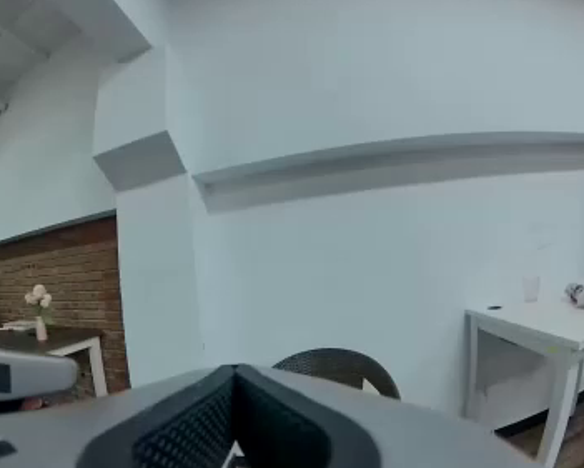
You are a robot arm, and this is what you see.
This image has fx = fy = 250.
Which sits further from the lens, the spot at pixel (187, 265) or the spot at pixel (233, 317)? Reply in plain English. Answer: Of the spot at pixel (233, 317) and the spot at pixel (187, 265), the more distant from the viewpoint is the spot at pixel (233, 317).
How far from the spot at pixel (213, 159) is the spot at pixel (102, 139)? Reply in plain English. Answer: The spot at pixel (102, 139) and the spot at pixel (213, 159) sit about 54.0 centimeters from each other.
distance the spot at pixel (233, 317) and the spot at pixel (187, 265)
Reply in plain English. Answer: The 3D distance between the spot at pixel (233, 317) and the spot at pixel (187, 265) comes to 34.2 centimeters.
